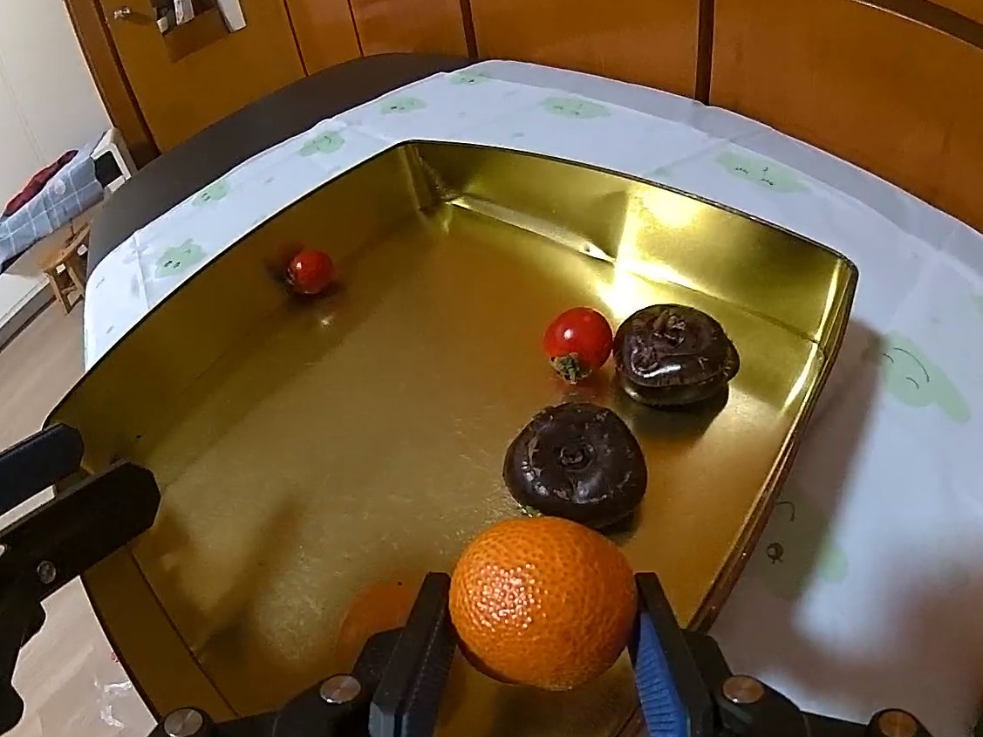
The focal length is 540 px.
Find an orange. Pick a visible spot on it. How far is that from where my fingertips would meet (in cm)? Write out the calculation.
Where the fingertips would meet: pixel (543, 592), depth ~ 12.9 cm
Orange: pixel (543, 604), depth ~ 9.4 cm
Forward = object depth - fingertip depth = 9.4 - 12.9 = -3.5 cm
Right of the fingertips ~ 0.0 cm
Down from the fingertips ~ -0.8 cm
Distance = sqrt(forward**2 + right**2 + down**2) = sqrt((-3.5)**2 + 0.0**2 + (-0.8)**2) = 3.6 cm
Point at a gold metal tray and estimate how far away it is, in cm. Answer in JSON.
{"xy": [321, 446], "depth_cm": 21.9}
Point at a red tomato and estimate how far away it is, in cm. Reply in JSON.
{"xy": [311, 269], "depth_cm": 26.6}
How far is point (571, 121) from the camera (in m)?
0.39
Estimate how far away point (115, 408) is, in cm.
21.4
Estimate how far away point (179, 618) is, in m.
0.17
